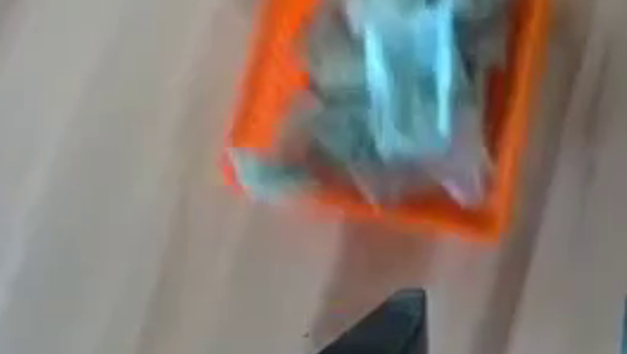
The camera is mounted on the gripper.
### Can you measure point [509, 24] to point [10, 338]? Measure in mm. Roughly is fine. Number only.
258

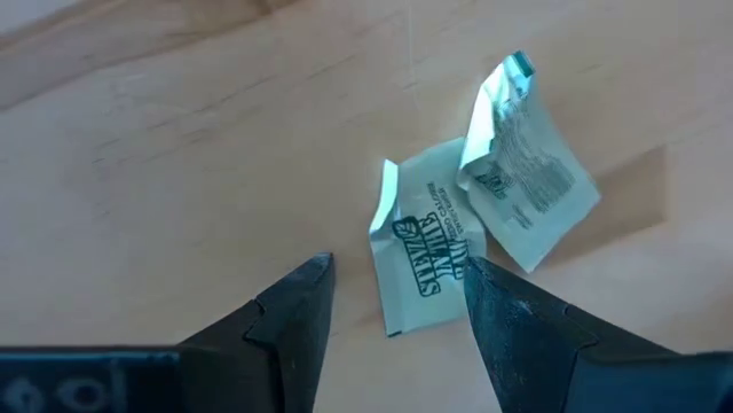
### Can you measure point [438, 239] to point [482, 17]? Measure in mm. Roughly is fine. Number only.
57

